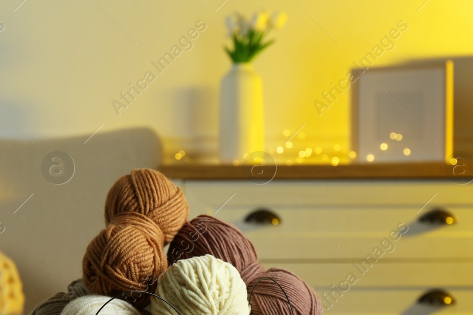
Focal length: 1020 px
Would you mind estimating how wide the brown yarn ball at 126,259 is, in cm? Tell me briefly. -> It's about 9.1 cm across.
